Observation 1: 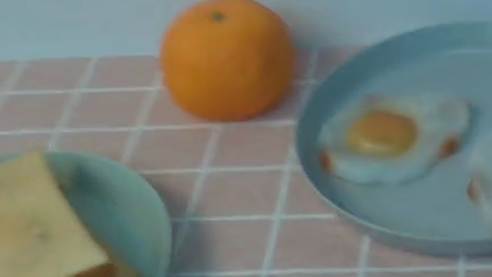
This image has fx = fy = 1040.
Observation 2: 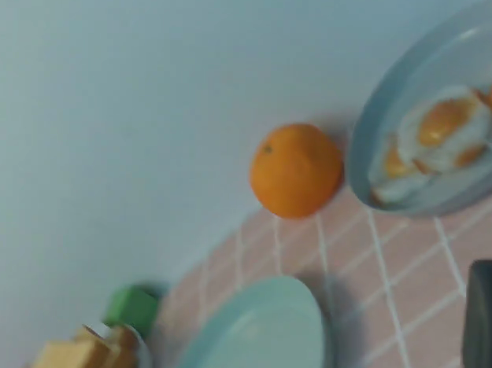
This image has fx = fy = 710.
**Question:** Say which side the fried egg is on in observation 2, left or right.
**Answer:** Right

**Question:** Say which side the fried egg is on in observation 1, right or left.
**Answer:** Right

